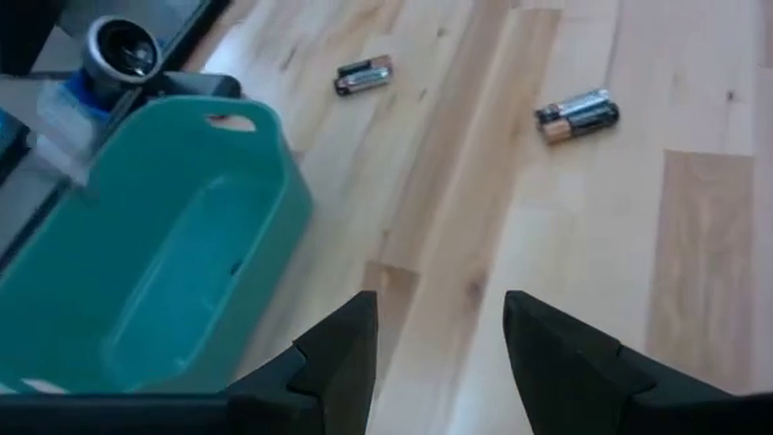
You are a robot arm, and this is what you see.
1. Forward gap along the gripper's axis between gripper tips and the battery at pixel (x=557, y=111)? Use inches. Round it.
8 in ahead.
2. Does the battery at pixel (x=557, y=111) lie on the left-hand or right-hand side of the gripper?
right
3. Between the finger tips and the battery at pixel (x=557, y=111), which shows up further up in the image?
In the image, the battery at pixel (x=557, y=111) appears further up.
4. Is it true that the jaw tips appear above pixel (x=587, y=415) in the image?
Yes.
